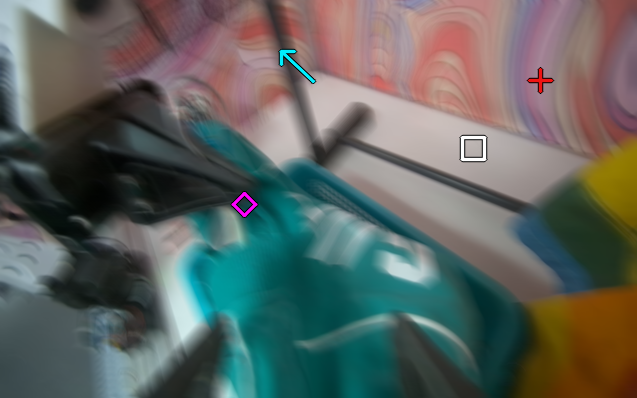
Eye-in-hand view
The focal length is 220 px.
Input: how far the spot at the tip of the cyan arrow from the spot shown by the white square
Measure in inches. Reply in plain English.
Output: I'd say 16.1 inches.
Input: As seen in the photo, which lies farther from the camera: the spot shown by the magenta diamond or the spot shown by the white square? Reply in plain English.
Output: The spot shown by the white square is the farther one.
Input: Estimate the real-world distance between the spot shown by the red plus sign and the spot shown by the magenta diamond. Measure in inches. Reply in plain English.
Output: Straight line: 22.2 inches.
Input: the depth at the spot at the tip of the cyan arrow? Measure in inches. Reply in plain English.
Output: It's about 13.3 inches away.
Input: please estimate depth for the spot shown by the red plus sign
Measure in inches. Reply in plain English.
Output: Approximately 15.8 inches.
